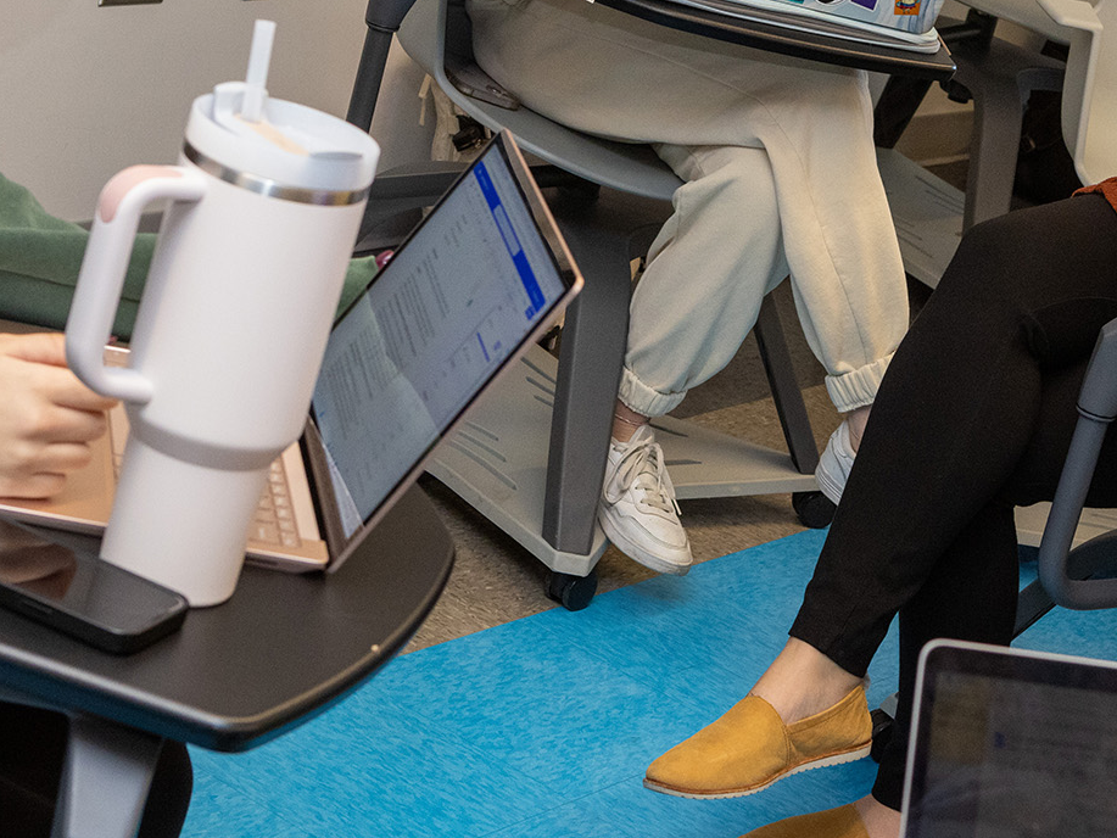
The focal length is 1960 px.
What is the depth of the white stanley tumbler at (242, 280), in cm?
87.8
